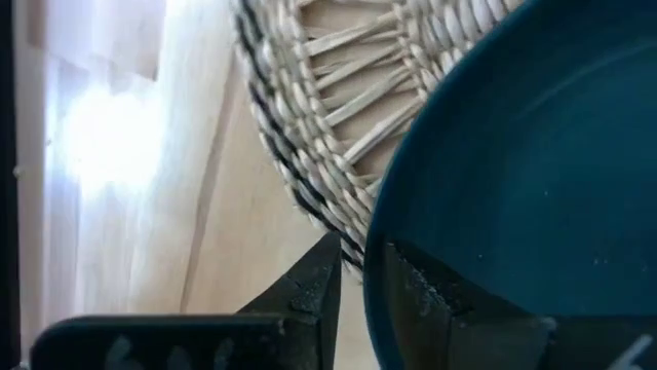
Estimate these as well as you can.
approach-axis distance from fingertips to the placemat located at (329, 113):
1.6 inches.
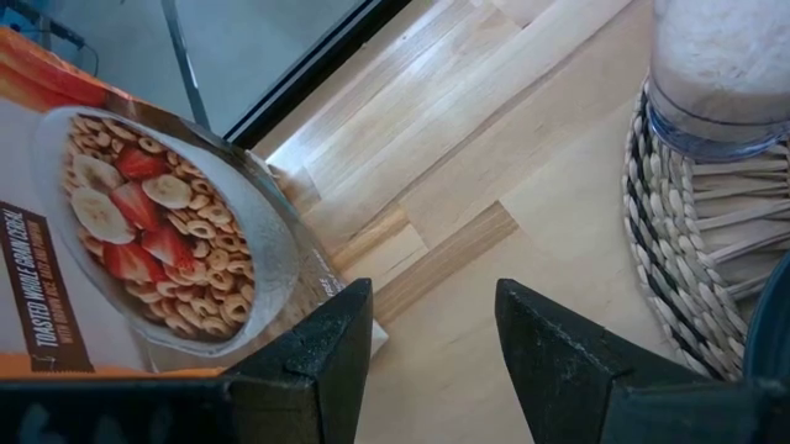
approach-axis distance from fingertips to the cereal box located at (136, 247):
2.4 inches.
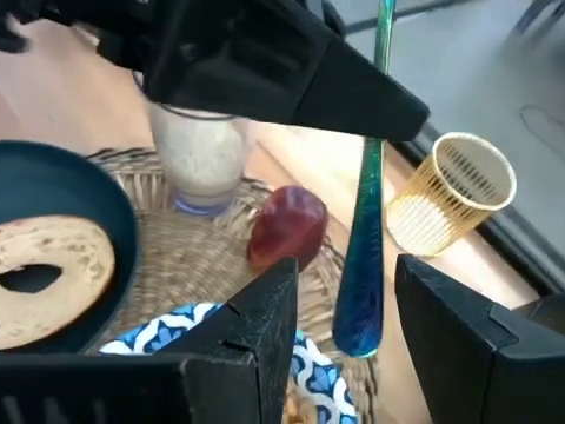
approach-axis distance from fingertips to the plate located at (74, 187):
7.6 inches.
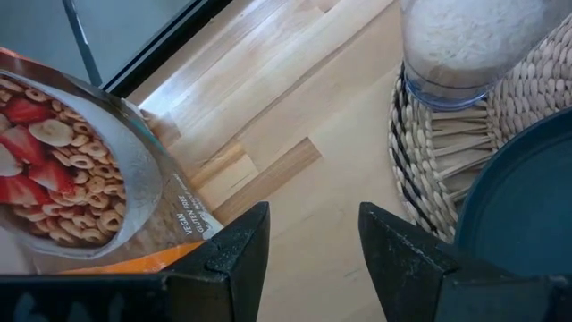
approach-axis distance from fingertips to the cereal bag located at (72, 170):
3.0 inches.
